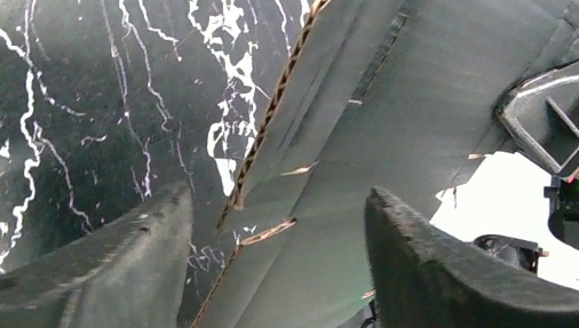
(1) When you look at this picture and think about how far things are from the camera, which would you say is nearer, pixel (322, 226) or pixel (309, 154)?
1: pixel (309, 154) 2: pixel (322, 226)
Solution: 1
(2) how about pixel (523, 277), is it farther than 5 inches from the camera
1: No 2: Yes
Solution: 1
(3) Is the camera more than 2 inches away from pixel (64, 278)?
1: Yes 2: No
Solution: 1
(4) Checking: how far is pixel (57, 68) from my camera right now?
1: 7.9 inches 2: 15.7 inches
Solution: 1
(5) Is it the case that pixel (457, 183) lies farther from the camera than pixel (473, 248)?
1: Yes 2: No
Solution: 1
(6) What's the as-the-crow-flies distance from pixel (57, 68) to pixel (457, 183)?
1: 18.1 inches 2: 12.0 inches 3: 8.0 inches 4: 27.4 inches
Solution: 3
